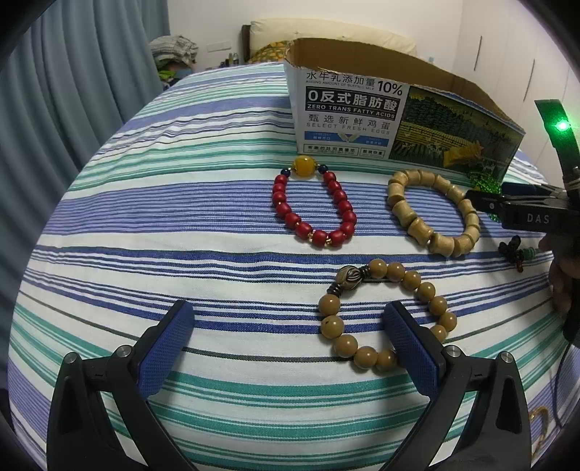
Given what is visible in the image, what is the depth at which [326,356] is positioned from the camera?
0.10 m

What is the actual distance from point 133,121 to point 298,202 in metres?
0.36

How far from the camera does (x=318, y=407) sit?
8.2 centimetres

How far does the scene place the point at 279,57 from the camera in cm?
141.6

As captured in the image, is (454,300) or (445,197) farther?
(445,197)

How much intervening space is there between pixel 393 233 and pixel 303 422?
0.413ft

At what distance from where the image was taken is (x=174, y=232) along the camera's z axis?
0.459 ft

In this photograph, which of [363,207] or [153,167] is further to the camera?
[153,167]

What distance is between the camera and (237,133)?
0.708ft

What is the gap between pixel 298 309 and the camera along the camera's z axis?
11.1cm

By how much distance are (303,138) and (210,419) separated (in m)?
0.21

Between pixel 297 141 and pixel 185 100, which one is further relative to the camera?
pixel 185 100

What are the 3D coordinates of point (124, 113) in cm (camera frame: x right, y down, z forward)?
(-113.2, -87.3, 104.5)

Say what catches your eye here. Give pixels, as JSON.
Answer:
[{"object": "lit green LED", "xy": [562, 126]}]

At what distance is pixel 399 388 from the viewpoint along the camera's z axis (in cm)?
8.3

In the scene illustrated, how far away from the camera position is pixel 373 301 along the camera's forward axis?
113 mm

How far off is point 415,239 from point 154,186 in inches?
8.42

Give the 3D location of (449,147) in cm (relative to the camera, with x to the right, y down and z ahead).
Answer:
(16.0, -9.1, 16.5)
